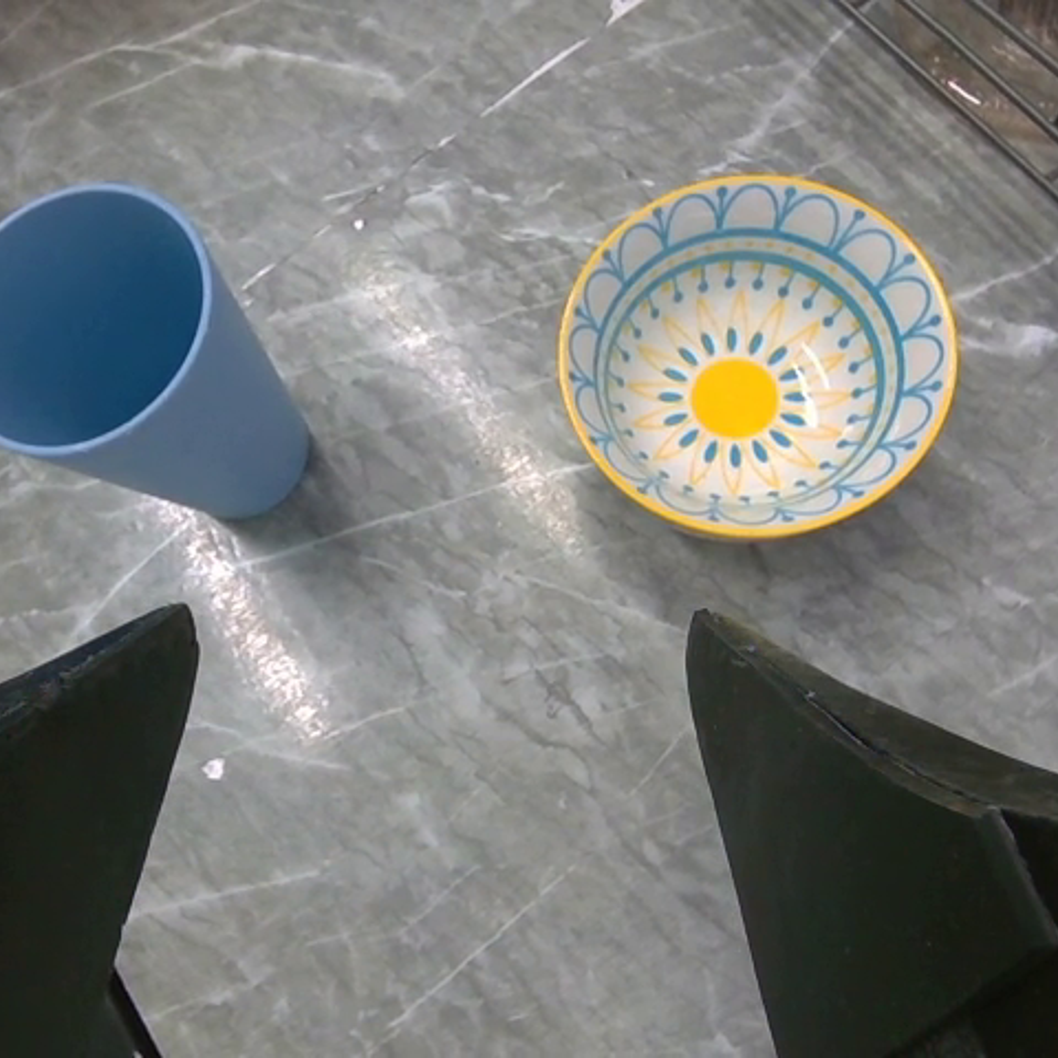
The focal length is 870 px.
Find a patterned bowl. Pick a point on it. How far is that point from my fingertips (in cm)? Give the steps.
Where the fingertips would meet: pixel (434, 632), depth ~ 14.9 cm
Patterned bowl: pixel (761, 342), depth ~ 31.9 cm
Ahead = object depth - fingertip depth = 31.9 - 14.9 = 17.0 cm
Right of the fingertips ~ 11.4 cm
Down from the fingertips ~ -8.5 cm
Straight-line distance = sqrt(ahead**2 + right**2 + down**2) = sqrt(17.0**2 + 11.4**2 + (-8.5)**2) = 22.2 cm
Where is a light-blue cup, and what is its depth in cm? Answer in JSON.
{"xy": [100, 351], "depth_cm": 31.7}
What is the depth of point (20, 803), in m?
0.09
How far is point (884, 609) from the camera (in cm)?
32.1
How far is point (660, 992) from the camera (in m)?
0.30
